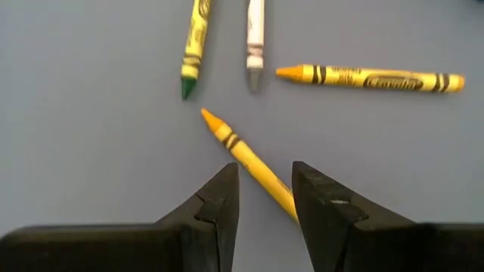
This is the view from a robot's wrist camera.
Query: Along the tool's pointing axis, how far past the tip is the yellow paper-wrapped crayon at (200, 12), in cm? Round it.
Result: 4
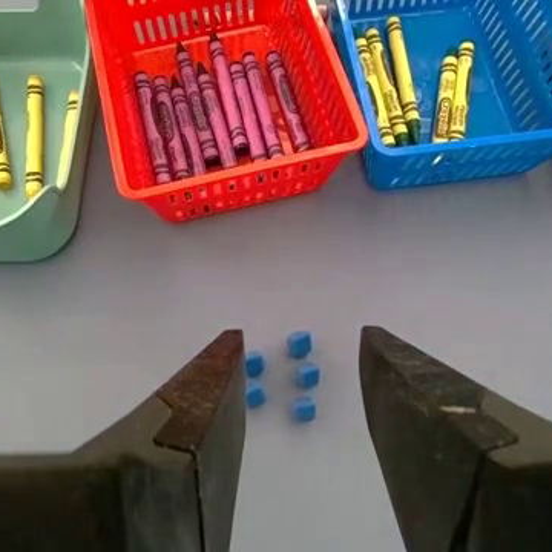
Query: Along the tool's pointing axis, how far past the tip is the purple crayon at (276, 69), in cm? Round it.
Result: 22
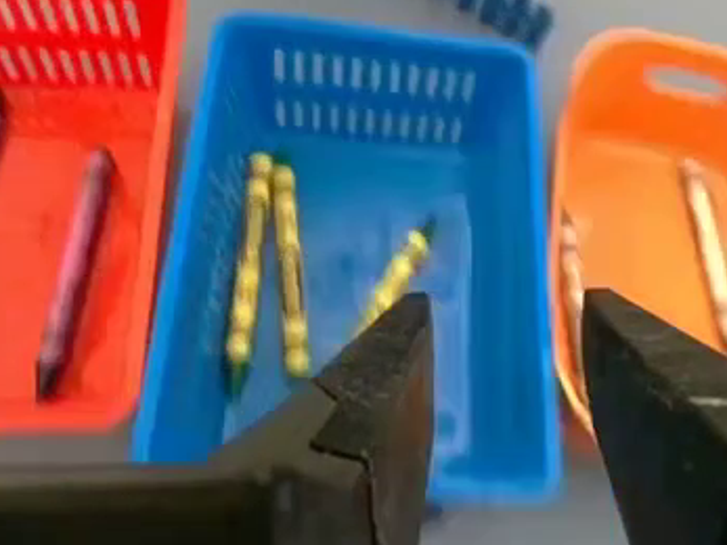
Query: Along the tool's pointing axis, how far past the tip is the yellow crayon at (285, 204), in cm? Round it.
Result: 15
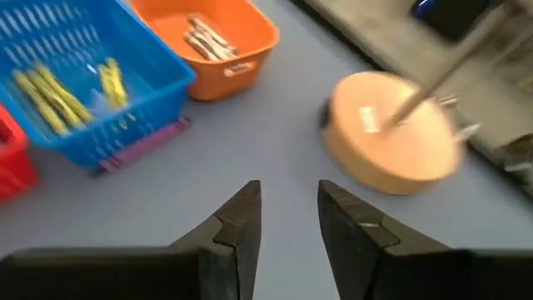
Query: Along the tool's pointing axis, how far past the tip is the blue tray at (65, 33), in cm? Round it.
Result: 18
